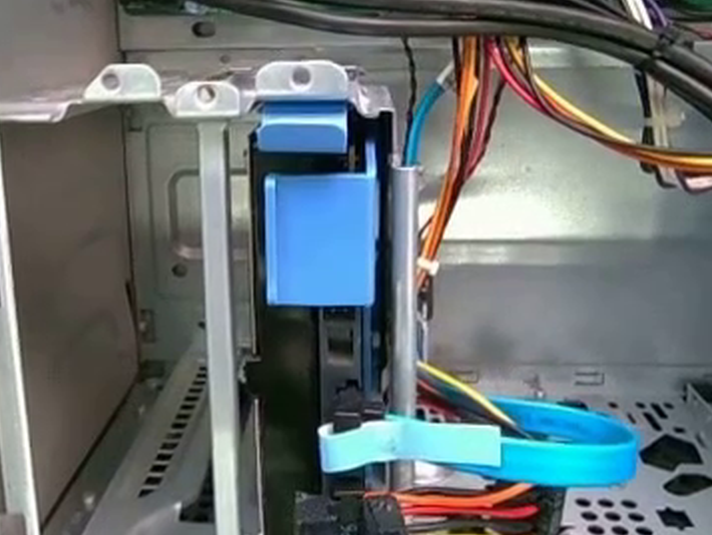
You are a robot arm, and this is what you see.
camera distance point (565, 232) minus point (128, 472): 8.2 cm.
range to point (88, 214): 26.0 cm.
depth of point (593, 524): 24.9 cm.
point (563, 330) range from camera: 32.8 cm.
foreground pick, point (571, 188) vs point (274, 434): Point (274, 434).
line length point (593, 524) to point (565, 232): 11.3 cm.
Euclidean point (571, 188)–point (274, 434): 18.5 cm.
